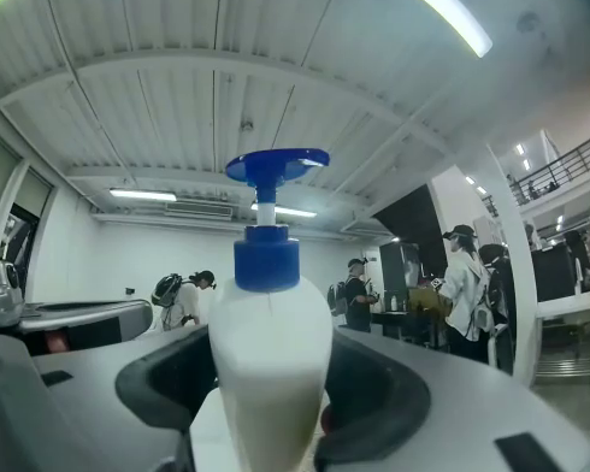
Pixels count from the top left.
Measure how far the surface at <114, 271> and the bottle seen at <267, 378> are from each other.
~443 cm
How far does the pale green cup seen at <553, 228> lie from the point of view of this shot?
No pale green cup in view, so I can't say.
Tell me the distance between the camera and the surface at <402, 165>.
~242 cm
